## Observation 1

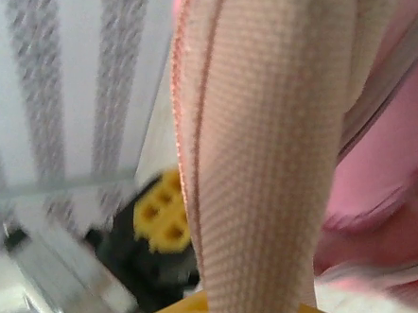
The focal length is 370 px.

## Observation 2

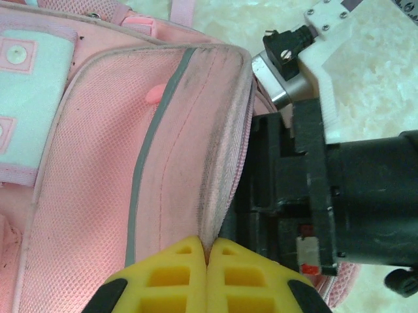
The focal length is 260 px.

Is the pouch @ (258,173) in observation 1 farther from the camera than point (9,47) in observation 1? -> no
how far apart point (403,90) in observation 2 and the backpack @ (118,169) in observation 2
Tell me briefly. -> Roughly 36.9 cm in a straight line.
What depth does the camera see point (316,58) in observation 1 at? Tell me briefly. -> Roughly 5.2 cm from the viewpoint.
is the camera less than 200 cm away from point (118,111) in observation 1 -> yes
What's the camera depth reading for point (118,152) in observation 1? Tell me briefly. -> Roughly 97.2 cm from the viewpoint.
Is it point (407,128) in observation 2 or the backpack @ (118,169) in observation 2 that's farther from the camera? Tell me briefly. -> Point (407,128) in observation 2 is more distant.
